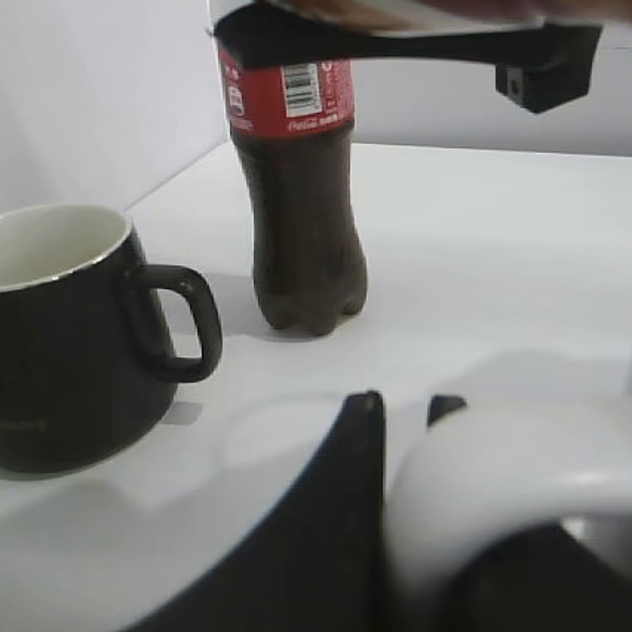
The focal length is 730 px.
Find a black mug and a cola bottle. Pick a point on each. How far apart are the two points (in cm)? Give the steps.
Black mug: pixel (48, 328), depth ≈ 28.1 cm
Cola bottle: pixel (295, 187), depth ≈ 34.9 cm
Gap across the image ≈ 10.4 cm
Depth gap = 34.9 - 28.1 = 6.8 cm
Distance = sqrt(gap across the image^2 + depth gap^2) = sqrt(10.4^2 + 6.8^2) = 12.4 cm
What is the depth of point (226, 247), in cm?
48.3
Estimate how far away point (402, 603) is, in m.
0.075
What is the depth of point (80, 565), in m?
0.262
